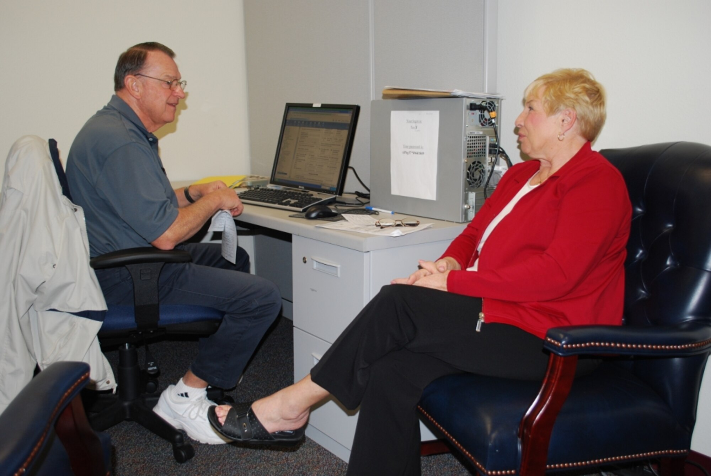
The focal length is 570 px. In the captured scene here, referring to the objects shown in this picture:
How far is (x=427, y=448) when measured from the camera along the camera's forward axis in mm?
1783

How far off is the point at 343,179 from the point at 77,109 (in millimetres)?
1337

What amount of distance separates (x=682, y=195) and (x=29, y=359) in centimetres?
176

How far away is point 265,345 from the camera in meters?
2.70

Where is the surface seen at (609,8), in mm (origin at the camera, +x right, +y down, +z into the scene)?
(737, -668, 1667)

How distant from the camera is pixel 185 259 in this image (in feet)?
5.64

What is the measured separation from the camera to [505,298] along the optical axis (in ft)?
4.58

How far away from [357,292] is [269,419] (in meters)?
0.43

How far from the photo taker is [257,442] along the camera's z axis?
5.15 feet

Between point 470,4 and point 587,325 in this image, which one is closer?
point 587,325

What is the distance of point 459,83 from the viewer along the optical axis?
194cm

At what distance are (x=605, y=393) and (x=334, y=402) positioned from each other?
0.86 m

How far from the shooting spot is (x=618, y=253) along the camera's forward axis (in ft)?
4.68

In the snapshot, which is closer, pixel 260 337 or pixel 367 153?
pixel 260 337

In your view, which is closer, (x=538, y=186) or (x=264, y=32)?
(x=538, y=186)

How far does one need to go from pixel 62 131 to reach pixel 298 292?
1485 millimetres

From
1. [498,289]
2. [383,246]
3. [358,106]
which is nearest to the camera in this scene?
[498,289]

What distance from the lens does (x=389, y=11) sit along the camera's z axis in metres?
2.15

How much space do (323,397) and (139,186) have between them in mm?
827

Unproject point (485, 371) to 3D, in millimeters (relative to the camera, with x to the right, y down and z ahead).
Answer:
(305, 313, 1351)

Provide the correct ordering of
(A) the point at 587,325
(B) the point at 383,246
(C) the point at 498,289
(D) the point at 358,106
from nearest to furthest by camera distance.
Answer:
1. (A) the point at 587,325
2. (C) the point at 498,289
3. (B) the point at 383,246
4. (D) the point at 358,106

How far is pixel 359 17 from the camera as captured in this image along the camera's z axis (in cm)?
229

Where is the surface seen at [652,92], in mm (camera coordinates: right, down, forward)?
(833, -409, 1612)
